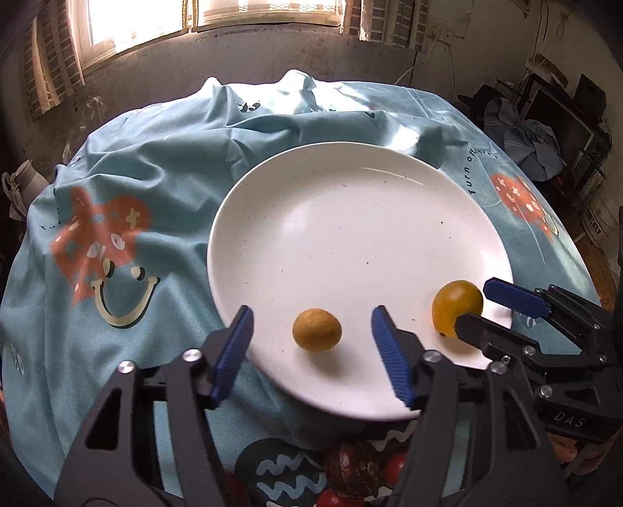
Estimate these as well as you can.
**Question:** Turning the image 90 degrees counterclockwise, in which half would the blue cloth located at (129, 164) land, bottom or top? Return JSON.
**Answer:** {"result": "bottom"}

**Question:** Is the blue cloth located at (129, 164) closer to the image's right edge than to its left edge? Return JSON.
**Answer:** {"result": "no"}

